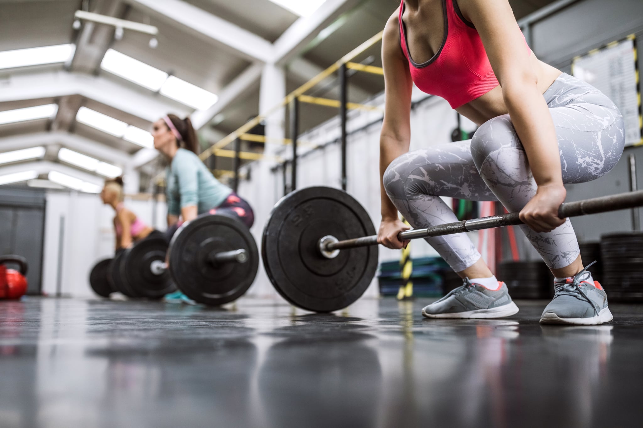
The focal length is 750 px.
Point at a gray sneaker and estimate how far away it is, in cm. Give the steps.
Location: (472, 303)
Edges: (422, 310), (512, 301)
Apparent size = √((512 − 422)² + (310 − 301)²) = 90 px
True size ≈ 27.1 cm
Depth = focal length × true size ÷ apparent size = 750 × 27.1 ÷ 90 = 225.8 cm
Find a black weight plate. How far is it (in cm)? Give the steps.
Location: (305, 255)
Edges: (306, 188), (330, 311)
Apparent size = √((330 − 306)² + (311 − 188)²) = 125 px
True size ≈ 42.0 cm
Depth = focal length × true size ÷ apparent size = 750 × 42.0 ÷ 125 = 252.0 cm
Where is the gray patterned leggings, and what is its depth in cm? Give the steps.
Location: (507, 171)
Edges: (403, 214), (623, 123)
Apparent size = √((623 − 403)² + (214 − 123)²) = 238 px
True size ≈ 65.4 cm
Depth = focal length × true size ÷ apparent size = 750 × 65.4 ÷ 238 = 206.1 cm
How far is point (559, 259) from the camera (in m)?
2.070
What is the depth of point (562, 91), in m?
2.103
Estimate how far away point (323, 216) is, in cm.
252.8
